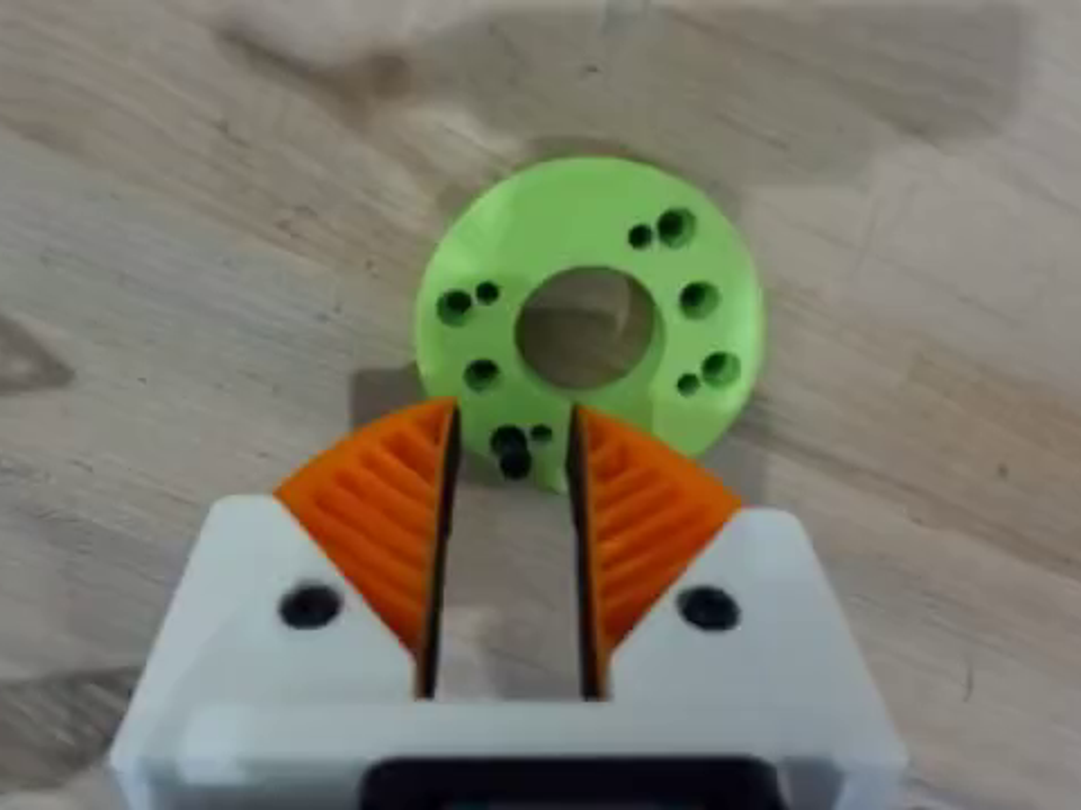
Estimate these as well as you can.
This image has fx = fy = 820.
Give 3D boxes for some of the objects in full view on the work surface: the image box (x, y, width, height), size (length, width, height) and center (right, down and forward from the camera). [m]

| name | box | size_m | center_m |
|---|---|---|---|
| green plastic ring | [414, 158, 349, 332] | [0.088, 0.074, 0.052] | [0.015, -0.023, 0.211] |

